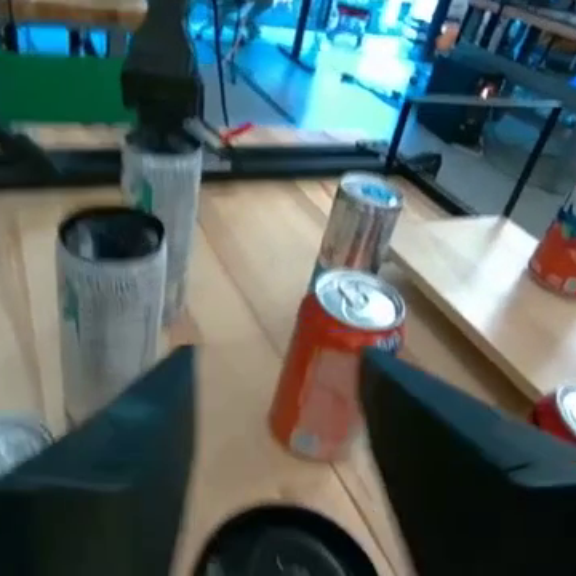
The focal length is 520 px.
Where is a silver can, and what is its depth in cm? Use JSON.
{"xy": [367, 199], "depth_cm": 39.2}
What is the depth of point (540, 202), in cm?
297.7
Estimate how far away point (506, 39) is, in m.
3.59
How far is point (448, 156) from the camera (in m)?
3.34
